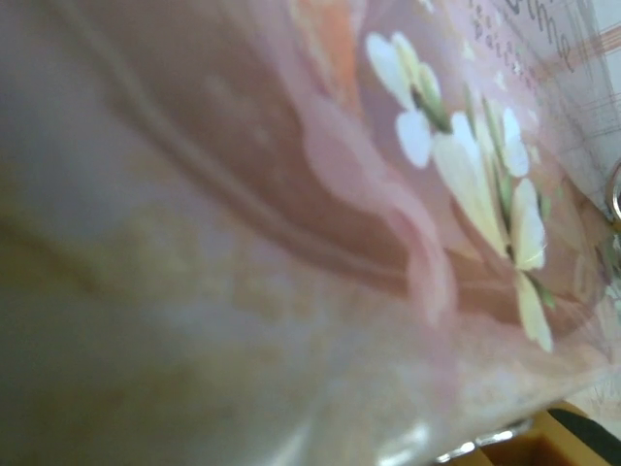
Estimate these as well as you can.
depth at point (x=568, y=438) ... 55 millimetres
